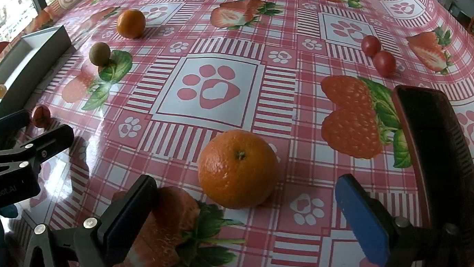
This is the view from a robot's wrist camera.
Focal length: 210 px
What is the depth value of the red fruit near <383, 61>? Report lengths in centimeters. ~15.5 centimeters.
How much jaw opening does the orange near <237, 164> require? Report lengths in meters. ~0.037 meters.
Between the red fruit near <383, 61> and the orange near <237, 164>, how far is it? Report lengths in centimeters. ~15.8 centimeters.
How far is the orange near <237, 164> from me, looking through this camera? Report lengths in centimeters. ~9.0 centimeters.
